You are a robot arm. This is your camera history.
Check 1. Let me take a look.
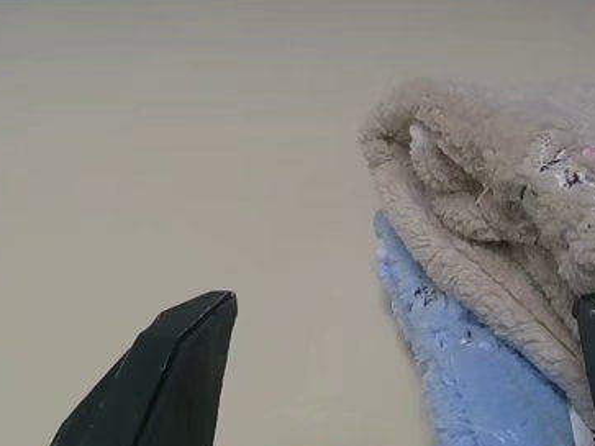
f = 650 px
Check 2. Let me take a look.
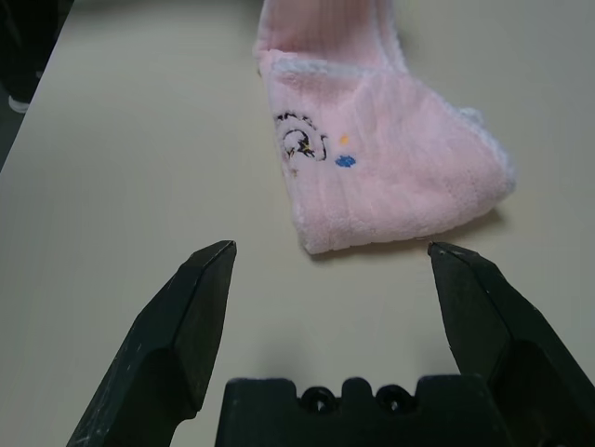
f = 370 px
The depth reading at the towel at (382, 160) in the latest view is 229 mm.
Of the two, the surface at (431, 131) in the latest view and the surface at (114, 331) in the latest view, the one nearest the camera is the surface at (114, 331) in the latest view.
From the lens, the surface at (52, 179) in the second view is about 227 mm away.
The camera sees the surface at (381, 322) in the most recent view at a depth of 188 mm.
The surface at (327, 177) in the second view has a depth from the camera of 220 mm.
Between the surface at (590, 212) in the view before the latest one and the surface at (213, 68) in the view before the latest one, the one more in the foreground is the surface at (590, 212) in the view before the latest one.
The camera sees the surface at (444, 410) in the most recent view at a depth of 58 mm.
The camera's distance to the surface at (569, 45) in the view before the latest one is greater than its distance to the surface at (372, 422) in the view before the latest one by 446 mm.
